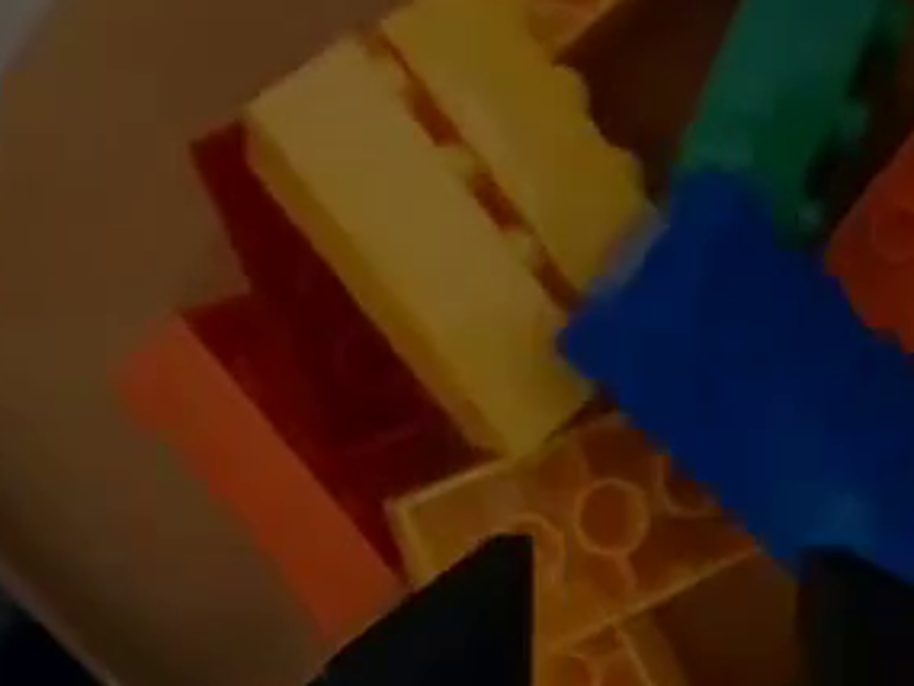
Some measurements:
Input: Hey, how wide's the yellow brick located at (370,193)? Tell me briefly.
Output: I'd say 24 mm.
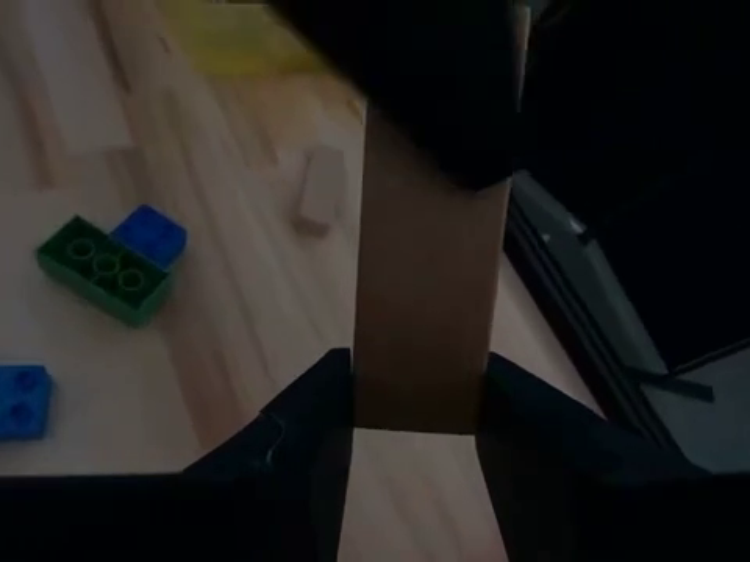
Input: Hey, how wide's the blue brick located at (149,233)? Tell me briefly.
Output: I'd say 37 mm.
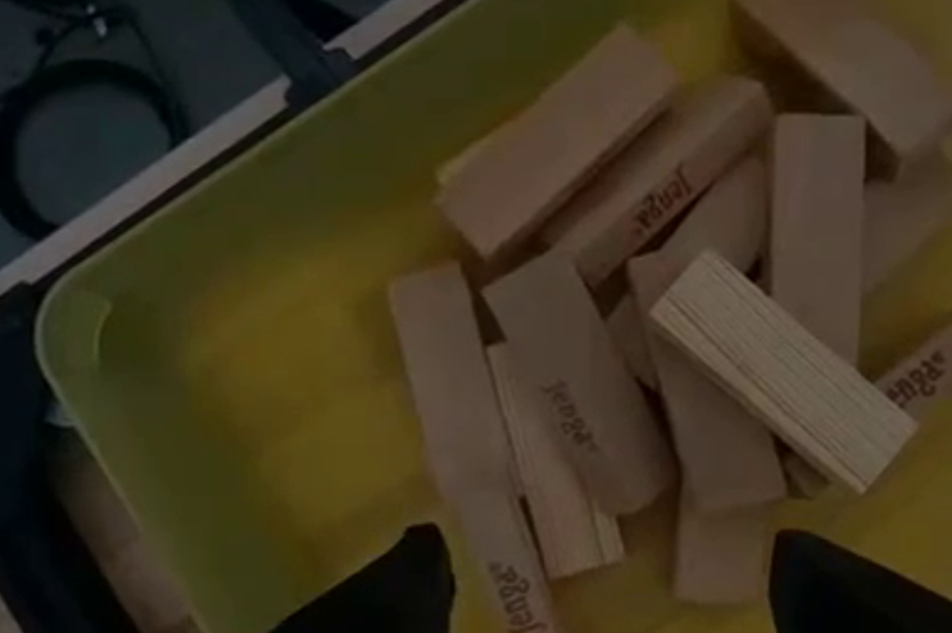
Input: Hey, how wide's the tan wooden block located at (540,302)? Tell me briefly.
Output: I'd say 25 mm.
